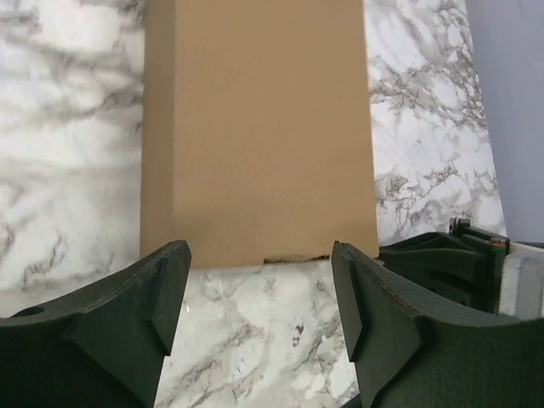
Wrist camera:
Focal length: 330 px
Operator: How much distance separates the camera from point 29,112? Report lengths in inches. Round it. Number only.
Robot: 8
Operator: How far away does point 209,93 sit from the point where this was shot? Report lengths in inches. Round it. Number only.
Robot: 8
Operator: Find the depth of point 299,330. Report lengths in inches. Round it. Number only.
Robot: 12
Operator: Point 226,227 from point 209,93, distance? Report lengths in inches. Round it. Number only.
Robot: 3
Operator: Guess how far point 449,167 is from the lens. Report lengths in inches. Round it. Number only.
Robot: 20
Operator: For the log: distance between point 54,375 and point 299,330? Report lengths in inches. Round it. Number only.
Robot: 11
